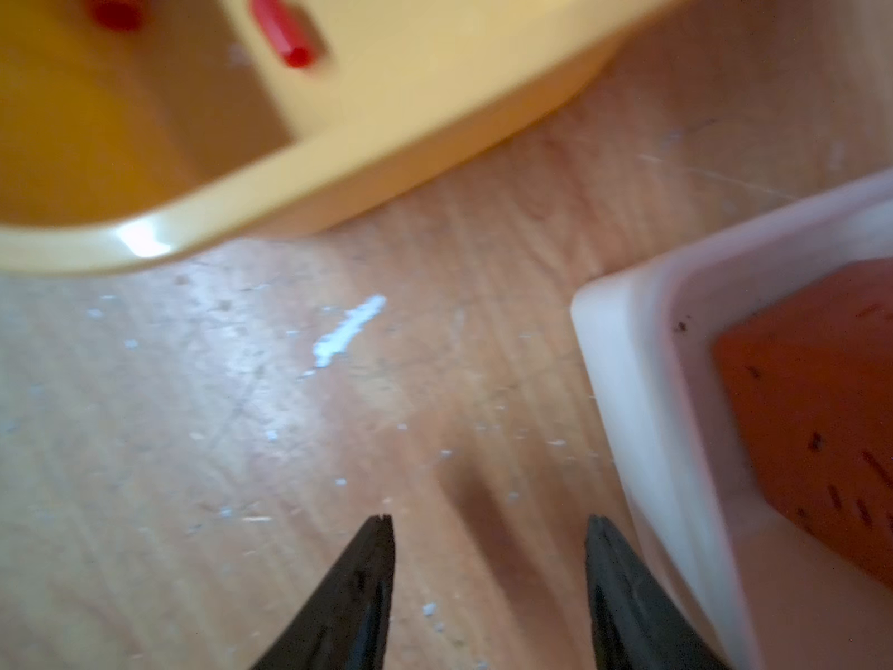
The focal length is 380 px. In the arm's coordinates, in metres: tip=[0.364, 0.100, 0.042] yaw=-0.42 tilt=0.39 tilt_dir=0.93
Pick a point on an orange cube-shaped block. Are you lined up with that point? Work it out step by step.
Orange cube-shaped block: at (853, 368)
Going straight down, the gripper lands at: (492, 485)
Error right in the picture ~ 0.070 m
Error up in the picture ~ 0.044 m
Picture right, in the arm's axes = (cos(yaw), sin(yaw)) = (cos(-0.42), sin(-0.42)) = (0.913, -0.408)
Picture up, in the arm's axes = (-sin(yaw), cos(yaw)) = (0.408, 0.913)
Move = error right * picture right + error up * picture up = 0.070 * (0.913, -0.408) + 0.044 * (0.408, 0.913) = (0.082, 0.012) m
New position = tip + move = (0.364, 0.100) + (0.082, 0.012) = (0.446, 0.112) m
Distance to move = sqrt(0.082**2 + 0.012**2) = 0.083 m
Lined up (within 0.02 m)? 0.083 >= 0.02, so no
